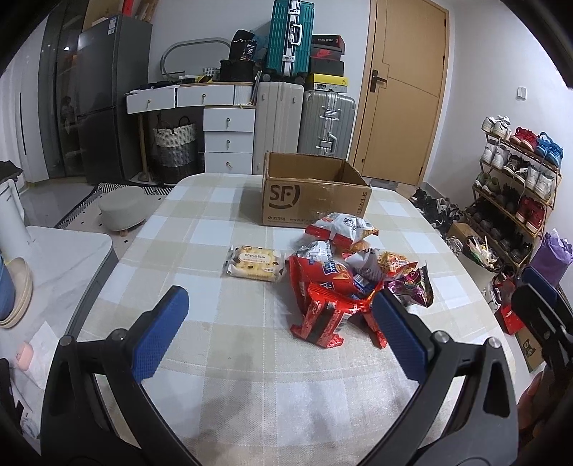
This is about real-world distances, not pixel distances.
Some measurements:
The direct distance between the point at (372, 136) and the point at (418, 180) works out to 82.9 cm.
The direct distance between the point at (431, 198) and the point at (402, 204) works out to 141.6 cm.
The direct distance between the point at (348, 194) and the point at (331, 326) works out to 28.2 cm.
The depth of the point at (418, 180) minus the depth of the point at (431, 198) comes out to 55.1 cm.
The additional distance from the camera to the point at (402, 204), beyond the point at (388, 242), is 17.1 cm.
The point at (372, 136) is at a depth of 194.3 cm.
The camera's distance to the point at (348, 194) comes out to 43.9 cm.
